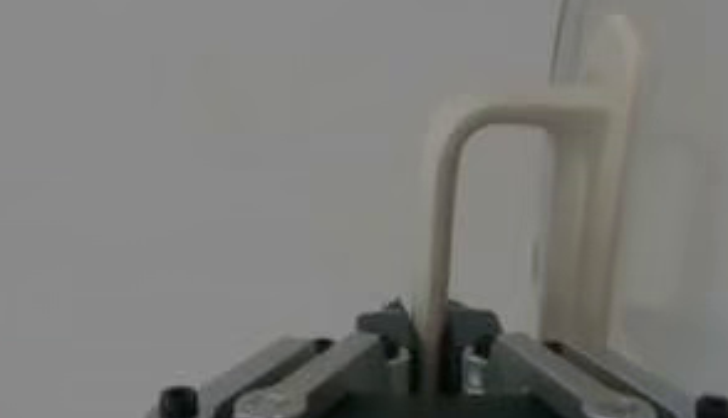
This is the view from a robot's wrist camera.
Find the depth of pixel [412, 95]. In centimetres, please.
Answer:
57.2cm
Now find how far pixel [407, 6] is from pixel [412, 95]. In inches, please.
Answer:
2.5in
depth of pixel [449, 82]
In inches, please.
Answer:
22.2in
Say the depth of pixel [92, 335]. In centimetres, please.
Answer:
67.7cm
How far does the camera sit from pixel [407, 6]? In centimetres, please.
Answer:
54.3cm
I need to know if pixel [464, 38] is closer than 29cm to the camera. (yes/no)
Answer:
no
